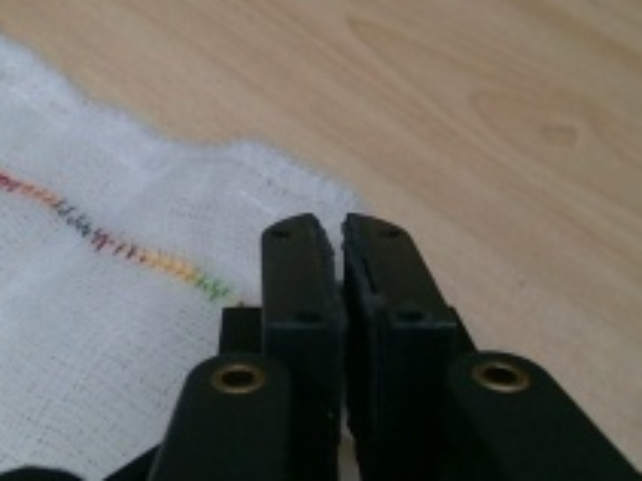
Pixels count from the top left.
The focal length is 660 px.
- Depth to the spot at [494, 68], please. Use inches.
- 7.0 inches.
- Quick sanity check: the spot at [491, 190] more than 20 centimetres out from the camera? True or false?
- False.
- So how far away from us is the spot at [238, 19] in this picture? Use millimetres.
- 176 millimetres.
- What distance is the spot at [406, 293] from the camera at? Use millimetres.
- 82 millimetres.
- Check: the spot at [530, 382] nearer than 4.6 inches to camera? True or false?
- True.
